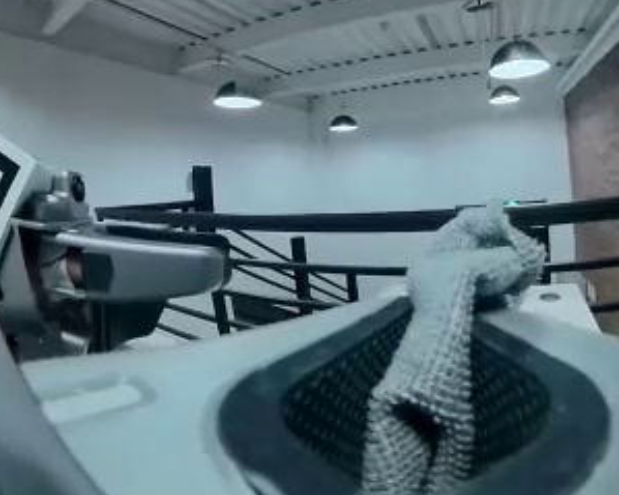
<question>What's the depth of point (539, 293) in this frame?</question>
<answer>Depth: 0.79 m.</answer>
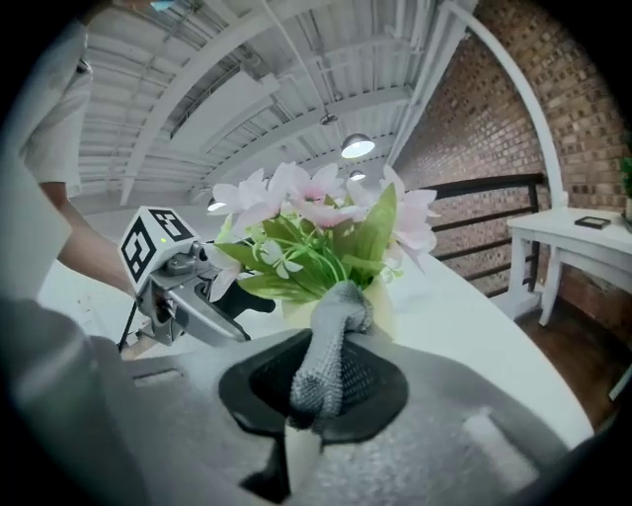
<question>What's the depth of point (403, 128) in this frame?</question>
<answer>Depth: 2.33 m.</answer>
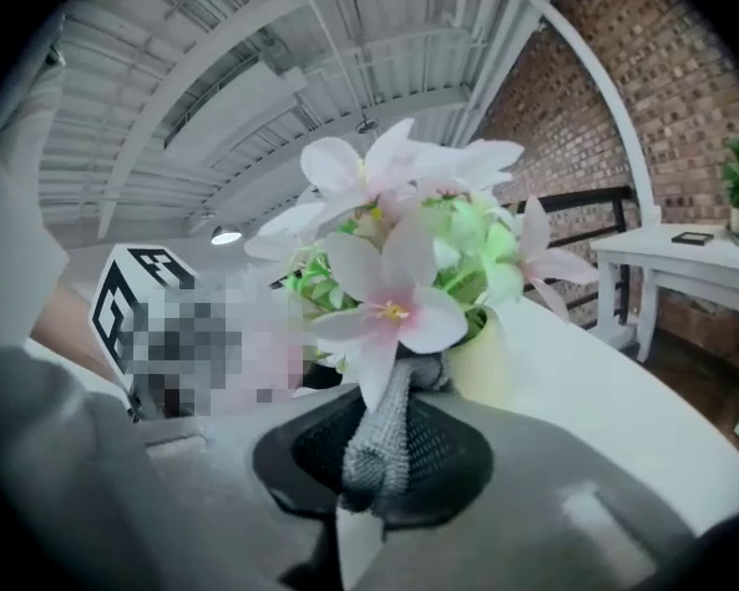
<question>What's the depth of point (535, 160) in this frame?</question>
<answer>Depth: 1.25 m.</answer>
